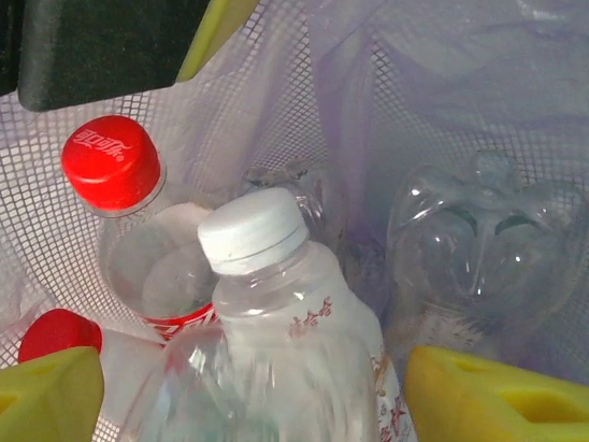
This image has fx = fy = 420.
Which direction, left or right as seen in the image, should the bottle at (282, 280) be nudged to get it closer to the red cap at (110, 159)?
left
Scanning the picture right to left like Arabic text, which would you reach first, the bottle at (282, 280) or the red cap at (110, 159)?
the bottle
